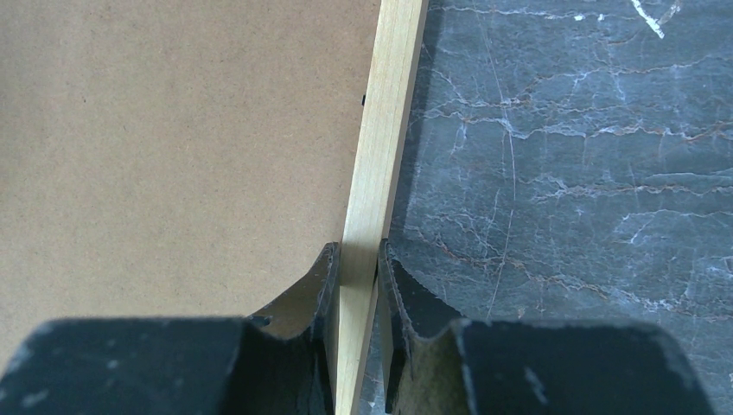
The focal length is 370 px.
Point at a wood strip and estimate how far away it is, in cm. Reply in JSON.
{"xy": [398, 39], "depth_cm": 13.7}
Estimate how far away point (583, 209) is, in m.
0.14
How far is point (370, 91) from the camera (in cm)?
13.9
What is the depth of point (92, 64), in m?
0.18
